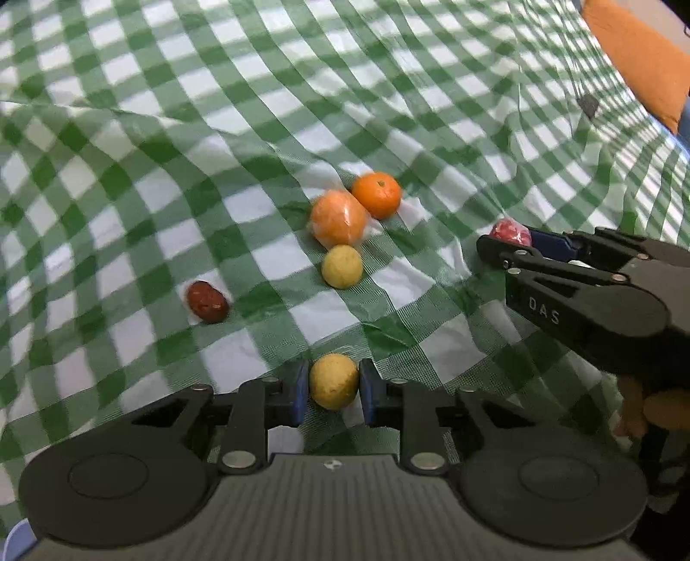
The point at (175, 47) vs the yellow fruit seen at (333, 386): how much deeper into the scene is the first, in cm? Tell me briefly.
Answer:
Roughly 9 centimetres.
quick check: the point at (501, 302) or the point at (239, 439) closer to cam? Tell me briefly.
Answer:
It's the point at (239, 439).
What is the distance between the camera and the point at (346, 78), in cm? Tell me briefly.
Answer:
I'd say 29 centimetres.
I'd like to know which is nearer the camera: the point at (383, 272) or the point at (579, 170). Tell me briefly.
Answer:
That's the point at (383, 272).
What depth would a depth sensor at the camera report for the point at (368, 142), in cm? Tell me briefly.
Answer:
I'd say 27 centimetres.
